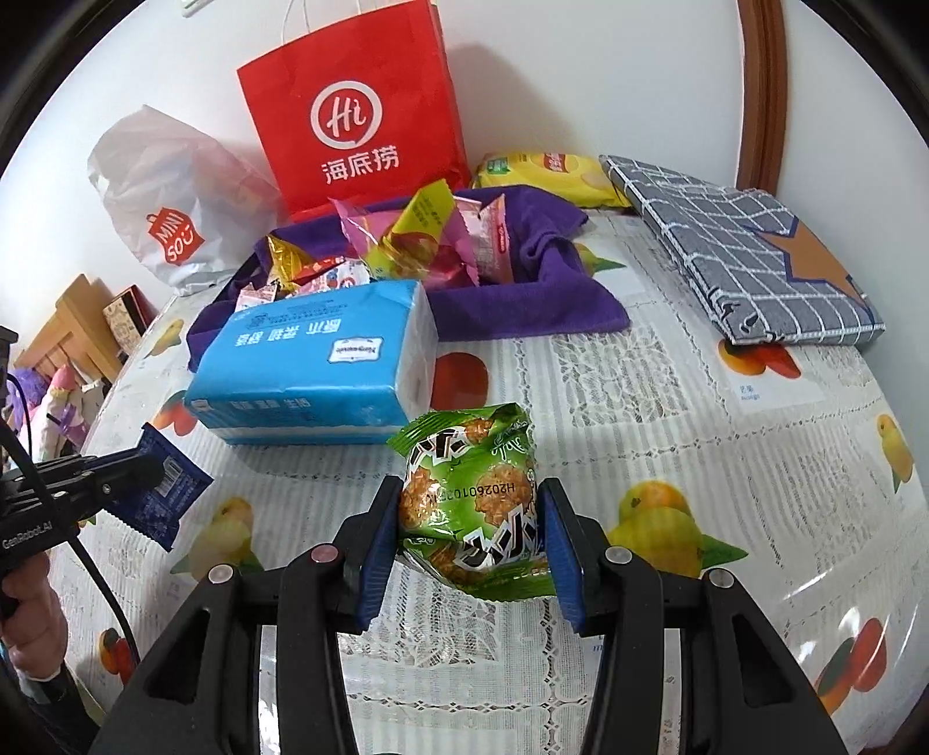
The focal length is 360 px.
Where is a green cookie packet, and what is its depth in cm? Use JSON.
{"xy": [469, 520], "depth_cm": 9.5}
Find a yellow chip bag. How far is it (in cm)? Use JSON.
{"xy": [288, 258], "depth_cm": 28.7}
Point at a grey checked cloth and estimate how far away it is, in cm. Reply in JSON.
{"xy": [766, 281], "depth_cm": 22.1}
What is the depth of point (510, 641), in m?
0.126
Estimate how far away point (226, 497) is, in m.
0.190
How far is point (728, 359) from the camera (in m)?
0.201
